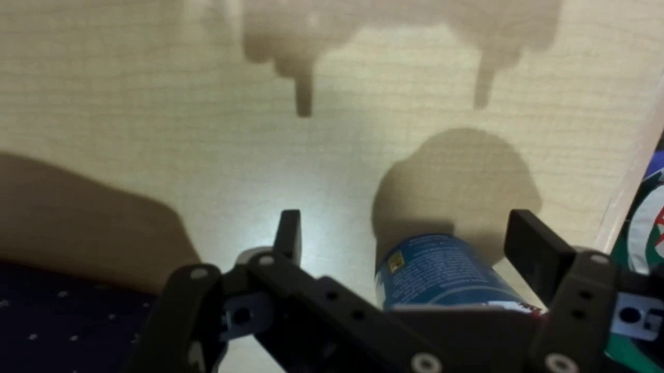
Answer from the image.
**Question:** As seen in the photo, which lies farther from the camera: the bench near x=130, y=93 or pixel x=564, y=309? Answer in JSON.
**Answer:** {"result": "bench near x=130, y=93"}

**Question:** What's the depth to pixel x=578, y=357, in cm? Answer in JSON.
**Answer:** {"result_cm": 7.2}

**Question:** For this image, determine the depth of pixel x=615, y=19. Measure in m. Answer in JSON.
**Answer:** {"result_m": 0.205}

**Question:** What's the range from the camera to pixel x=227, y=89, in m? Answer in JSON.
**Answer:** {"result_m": 0.206}

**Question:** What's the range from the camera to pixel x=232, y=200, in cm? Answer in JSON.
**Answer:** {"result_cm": 22.8}

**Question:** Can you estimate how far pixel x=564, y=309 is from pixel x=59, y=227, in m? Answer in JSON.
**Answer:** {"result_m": 0.258}

